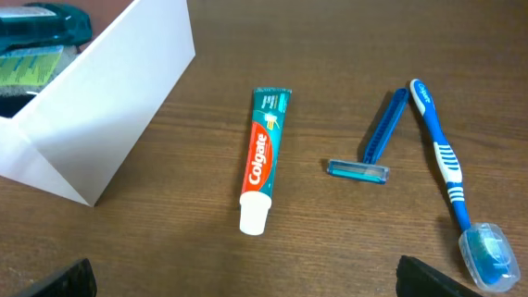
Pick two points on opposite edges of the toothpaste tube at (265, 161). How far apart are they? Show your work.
Real span ≈ 2.2 cm
Opposite edges: (247, 158), (276, 163)
Apparent span = √((276 − 247)² + (163 − 158)²) = 29 px
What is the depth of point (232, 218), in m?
0.21
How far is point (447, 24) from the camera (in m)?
0.34
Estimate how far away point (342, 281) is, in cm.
18.5
